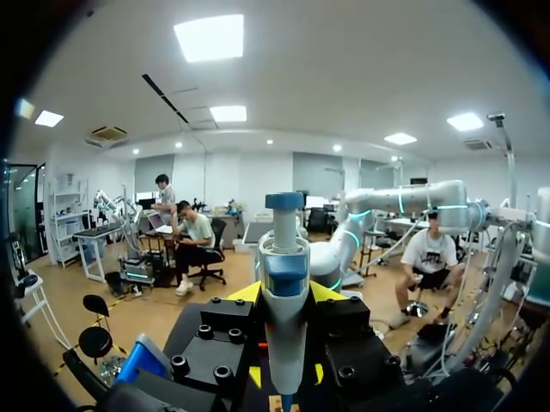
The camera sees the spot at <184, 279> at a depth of 6 ft.
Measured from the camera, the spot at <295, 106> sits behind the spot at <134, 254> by 2 ft.
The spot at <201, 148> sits 15 ft from the camera.
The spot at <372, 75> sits 5 ft from the camera.
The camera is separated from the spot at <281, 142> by 15 ft.
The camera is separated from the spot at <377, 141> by 13 ft.
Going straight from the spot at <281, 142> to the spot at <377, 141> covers 8 ft.
